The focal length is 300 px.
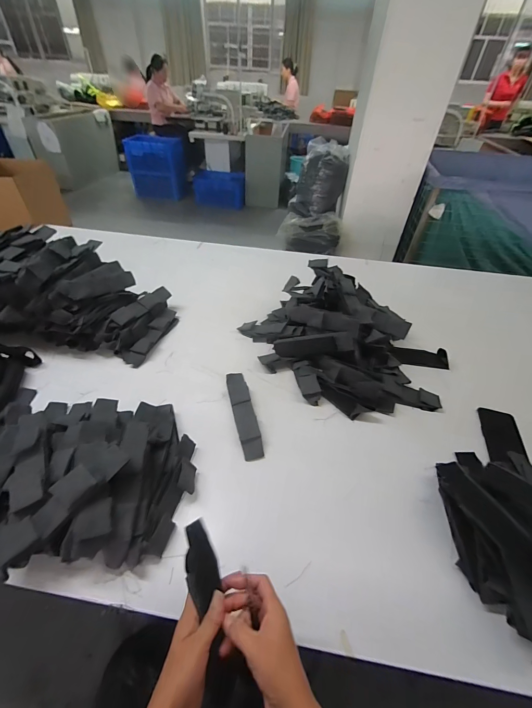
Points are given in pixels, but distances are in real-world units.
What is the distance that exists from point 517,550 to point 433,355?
502mm

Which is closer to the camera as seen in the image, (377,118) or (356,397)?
(356,397)

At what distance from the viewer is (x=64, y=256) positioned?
30.69 inches

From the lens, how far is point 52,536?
0.446 meters

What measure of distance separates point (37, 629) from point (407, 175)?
313.1cm

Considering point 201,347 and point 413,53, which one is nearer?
point 201,347

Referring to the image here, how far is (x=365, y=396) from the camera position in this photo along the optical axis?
2.269 ft

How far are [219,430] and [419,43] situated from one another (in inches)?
96.46

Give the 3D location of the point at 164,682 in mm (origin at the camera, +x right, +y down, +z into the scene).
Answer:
(-101, 327, 299)

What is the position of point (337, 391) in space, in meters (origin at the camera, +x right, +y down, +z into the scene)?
(0.169, 0.090, 0.716)

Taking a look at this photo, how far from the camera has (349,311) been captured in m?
0.775

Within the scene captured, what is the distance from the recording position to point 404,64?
1.823 metres

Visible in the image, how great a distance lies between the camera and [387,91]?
1930 mm

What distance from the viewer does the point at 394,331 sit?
813 millimetres

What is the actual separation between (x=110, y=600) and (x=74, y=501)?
0.160 metres

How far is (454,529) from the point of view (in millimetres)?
522

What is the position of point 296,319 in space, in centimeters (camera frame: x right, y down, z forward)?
(8.5, -9.5, 83.8)

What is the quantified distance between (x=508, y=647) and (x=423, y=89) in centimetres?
260.0

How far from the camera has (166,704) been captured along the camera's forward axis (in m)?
0.285

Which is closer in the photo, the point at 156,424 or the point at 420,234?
the point at 156,424

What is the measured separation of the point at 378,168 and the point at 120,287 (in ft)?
7.171

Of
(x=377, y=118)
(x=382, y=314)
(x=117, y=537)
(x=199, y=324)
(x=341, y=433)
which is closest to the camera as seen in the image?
(x=117, y=537)

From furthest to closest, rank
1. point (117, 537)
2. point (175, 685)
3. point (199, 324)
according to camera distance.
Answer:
point (199, 324), point (117, 537), point (175, 685)
